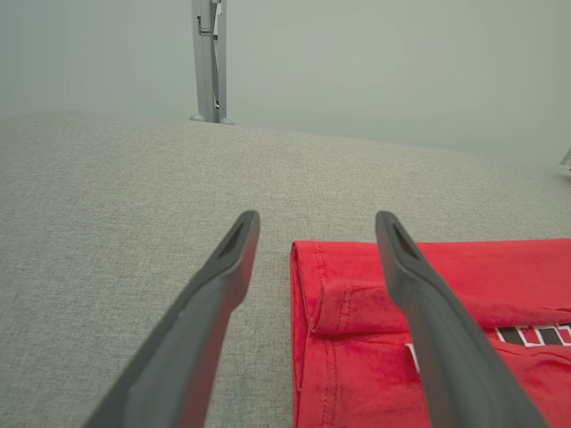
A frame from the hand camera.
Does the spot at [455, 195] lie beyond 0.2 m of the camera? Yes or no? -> Yes
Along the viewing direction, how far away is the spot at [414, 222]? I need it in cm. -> I'd say 25.8 cm.
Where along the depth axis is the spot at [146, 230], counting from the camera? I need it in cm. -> 22.2 cm or so.
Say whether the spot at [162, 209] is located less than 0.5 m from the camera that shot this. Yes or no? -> Yes
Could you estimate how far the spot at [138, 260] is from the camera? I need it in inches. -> It's roughly 8.0 in from the lens.
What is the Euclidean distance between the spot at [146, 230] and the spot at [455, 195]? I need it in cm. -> They're about 30.2 cm apart.
